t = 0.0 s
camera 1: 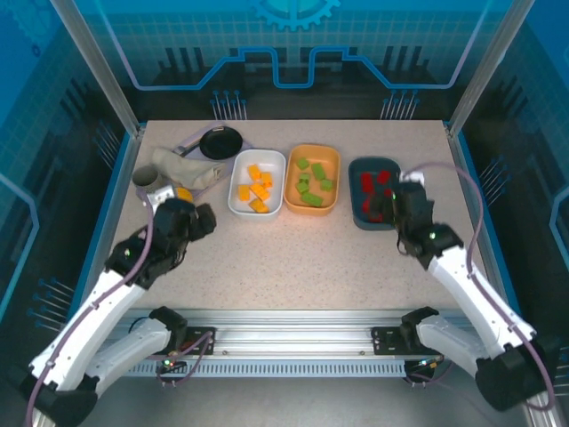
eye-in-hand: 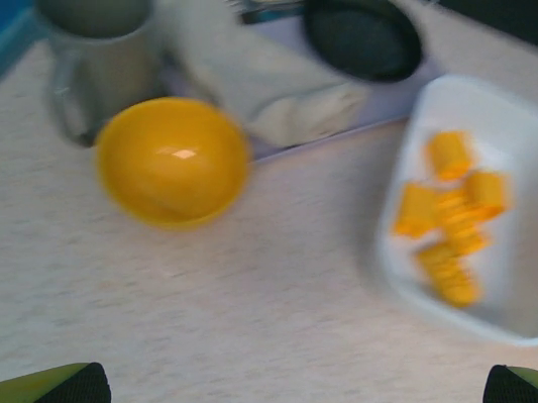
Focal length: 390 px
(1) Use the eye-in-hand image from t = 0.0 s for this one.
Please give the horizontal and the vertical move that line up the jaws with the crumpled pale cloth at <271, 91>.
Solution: 2.6cm to the left, then 3.1cm up
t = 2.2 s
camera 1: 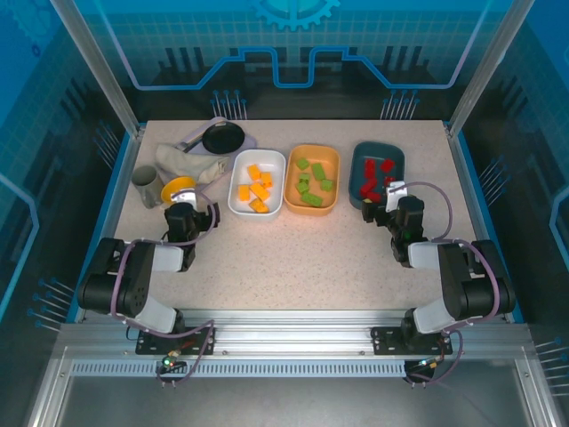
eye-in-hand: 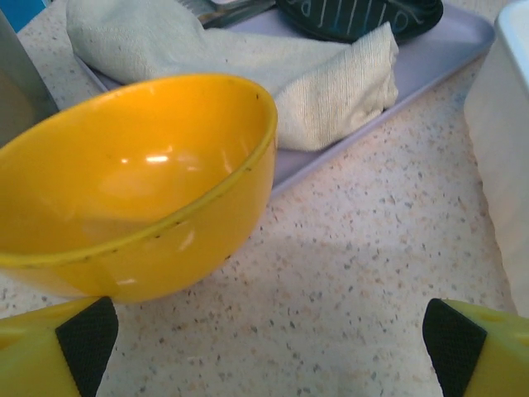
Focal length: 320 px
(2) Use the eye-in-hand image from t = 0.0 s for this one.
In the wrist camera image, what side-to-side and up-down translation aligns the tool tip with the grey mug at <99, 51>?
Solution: 13.0cm to the left, then 6.8cm up
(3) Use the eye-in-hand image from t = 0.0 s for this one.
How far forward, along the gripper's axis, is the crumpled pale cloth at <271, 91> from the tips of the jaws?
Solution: 33.0cm
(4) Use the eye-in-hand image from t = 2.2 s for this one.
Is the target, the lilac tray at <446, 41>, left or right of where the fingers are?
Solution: Right
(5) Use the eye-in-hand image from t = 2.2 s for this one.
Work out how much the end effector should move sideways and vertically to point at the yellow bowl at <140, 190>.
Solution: 6.5cm to the left, then 0.3cm up
